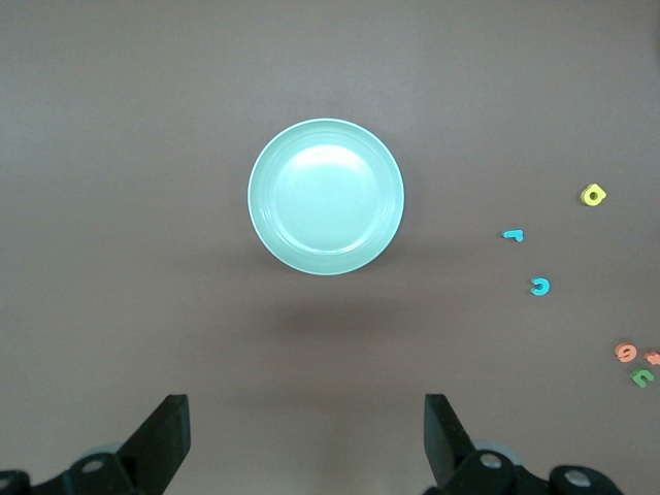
would the plate near <326, 185> be more than 11 centimeters across
Answer yes or no.
Yes.

